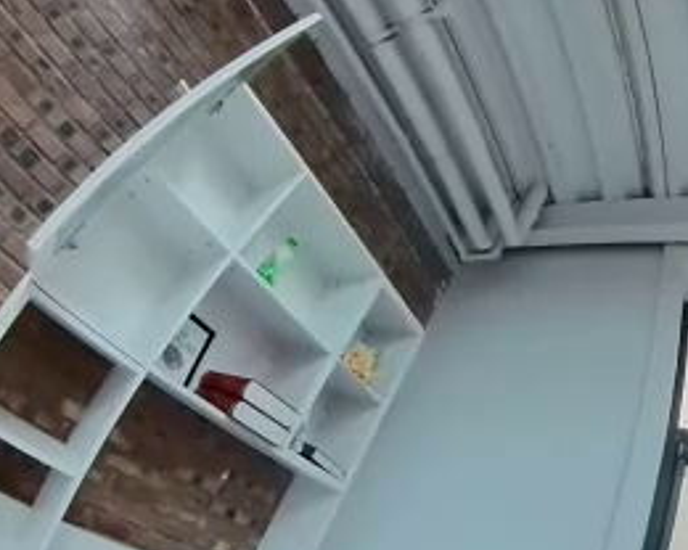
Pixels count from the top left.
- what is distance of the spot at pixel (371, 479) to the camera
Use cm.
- Approximately 141.2 centimetres
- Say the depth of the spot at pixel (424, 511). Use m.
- Approximately 1.189 metres
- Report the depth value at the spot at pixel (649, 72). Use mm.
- Approximately 1239 millimetres
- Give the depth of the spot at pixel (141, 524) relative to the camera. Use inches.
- Approximately 38.0 inches
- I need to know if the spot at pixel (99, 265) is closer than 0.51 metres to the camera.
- No
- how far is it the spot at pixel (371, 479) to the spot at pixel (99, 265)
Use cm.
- Approximately 117.2 centimetres
